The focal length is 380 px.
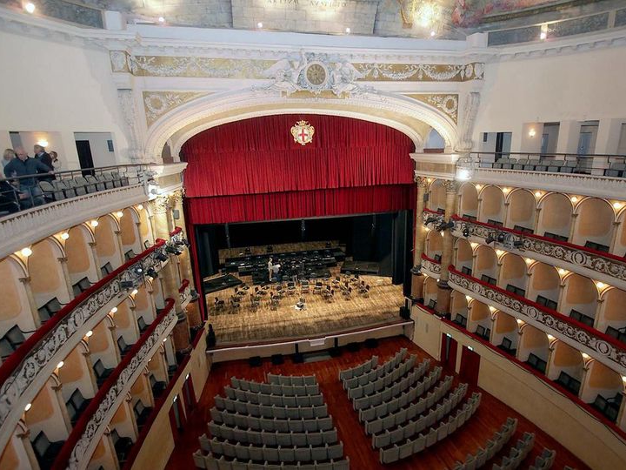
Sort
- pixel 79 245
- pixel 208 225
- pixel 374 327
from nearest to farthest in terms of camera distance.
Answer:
pixel 79 245 < pixel 374 327 < pixel 208 225

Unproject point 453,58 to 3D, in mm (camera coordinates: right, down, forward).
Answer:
(4810, -6004, 12738)

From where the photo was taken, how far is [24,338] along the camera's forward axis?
22.7 ft

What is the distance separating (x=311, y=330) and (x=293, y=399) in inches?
171

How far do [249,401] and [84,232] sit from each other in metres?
7.41

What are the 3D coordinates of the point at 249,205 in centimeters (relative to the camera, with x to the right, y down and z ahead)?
(-252, -117, 1561)

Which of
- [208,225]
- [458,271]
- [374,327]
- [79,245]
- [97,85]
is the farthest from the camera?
[208,225]

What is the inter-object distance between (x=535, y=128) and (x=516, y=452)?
1024cm

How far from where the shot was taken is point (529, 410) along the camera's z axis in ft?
38.7

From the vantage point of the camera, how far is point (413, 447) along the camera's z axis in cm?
1067

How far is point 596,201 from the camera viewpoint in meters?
10.3

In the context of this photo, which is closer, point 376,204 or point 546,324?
point 546,324

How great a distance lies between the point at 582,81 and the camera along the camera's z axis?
1066 cm

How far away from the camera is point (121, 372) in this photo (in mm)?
8799

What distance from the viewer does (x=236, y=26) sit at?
12.1 meters

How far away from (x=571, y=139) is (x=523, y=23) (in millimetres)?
4129

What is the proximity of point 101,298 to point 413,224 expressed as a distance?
12.7 meters

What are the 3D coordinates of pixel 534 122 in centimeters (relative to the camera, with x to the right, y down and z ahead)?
(731, -371, 1212)

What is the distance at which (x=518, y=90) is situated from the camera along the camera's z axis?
481 inches

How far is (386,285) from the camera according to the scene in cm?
2073

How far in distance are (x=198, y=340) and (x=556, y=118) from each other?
46.5 ft

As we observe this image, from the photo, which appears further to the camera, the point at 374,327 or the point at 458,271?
the point at 374,327
